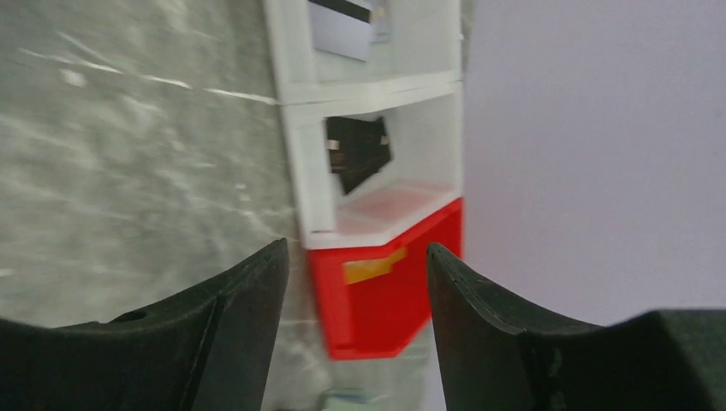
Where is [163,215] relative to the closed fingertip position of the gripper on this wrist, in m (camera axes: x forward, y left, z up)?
(0.103, 0.135, 0.011)

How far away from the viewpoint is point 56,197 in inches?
8.15

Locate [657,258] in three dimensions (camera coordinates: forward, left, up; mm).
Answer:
(390, -306, -58)

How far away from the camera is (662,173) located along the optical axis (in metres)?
0.39

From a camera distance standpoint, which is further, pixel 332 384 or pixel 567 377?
pixel 332 384

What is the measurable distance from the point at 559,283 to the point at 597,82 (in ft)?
0.80

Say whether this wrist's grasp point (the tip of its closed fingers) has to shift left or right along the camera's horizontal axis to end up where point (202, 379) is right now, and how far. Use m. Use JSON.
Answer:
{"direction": "left", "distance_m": 0.028}

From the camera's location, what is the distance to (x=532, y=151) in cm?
47.5

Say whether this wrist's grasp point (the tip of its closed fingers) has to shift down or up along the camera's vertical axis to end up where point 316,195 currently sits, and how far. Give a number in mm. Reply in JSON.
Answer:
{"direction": "up", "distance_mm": 25}

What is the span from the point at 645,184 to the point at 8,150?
0.53 m

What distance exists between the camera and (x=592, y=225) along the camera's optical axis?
0.43 m

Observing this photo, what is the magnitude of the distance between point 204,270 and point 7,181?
0.413ft

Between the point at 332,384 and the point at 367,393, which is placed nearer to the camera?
the point at 332,384

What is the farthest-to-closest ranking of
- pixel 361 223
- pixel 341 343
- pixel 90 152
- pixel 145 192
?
1. pixel 341 343
2. pixel 361 223
3. pixel 145 192
4. pixel 90 152

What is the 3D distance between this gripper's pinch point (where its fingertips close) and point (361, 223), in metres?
0.19

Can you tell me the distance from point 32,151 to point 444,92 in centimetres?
30.4

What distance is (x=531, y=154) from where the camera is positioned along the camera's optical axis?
18.73 inches

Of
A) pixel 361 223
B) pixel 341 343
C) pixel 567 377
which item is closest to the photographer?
pixel 567 377

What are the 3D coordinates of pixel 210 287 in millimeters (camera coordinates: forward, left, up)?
(96, 41, -22)

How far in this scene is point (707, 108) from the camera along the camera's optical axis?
36.3 centimetres

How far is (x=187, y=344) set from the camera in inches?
2.68

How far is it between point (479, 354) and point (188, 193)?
243 mm

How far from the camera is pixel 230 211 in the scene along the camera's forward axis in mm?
290

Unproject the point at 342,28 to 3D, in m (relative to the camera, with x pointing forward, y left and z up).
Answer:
(0.340, 0.025, 0.161)

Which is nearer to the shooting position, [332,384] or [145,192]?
[145,192]

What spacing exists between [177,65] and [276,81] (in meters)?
0.07

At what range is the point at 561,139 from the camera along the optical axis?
17.80 inches
